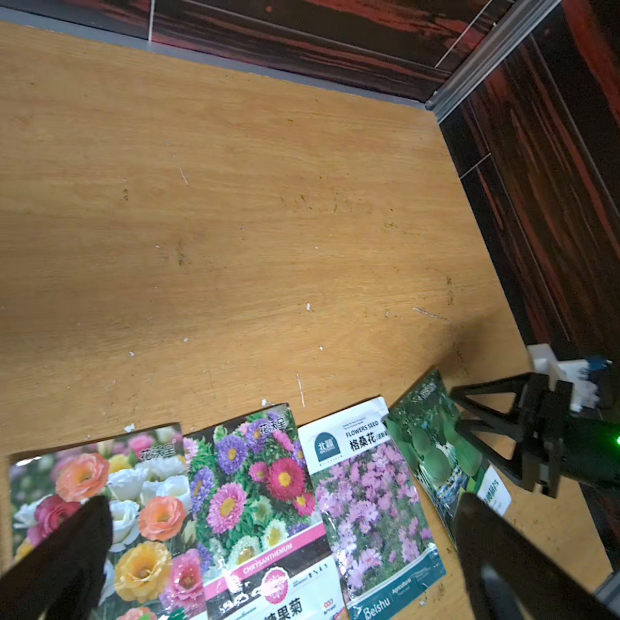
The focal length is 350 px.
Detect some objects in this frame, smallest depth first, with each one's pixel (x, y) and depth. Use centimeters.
- colorful flower seed packet: [153, 564]; 26.0 cm
- colorful flower seed packet: [264, 551]; 29.3 cm
- colorful flower seed packet: [386, 553]; 33.5 cm

